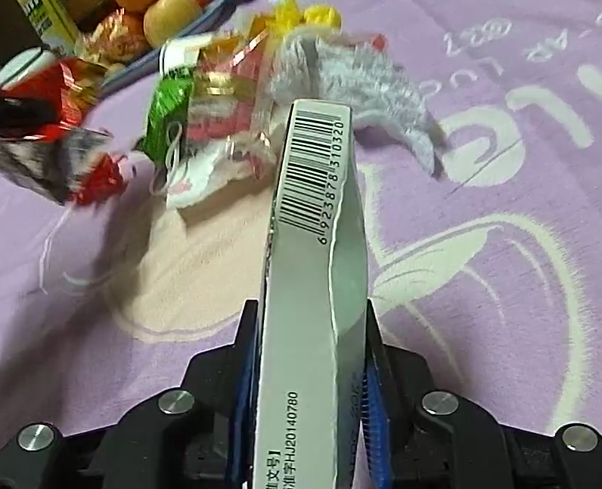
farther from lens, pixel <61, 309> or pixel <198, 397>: Pixel <61, 309>.
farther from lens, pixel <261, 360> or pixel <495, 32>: Pixel <495, 32>.
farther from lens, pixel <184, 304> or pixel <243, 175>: Pixel <243, 175>.
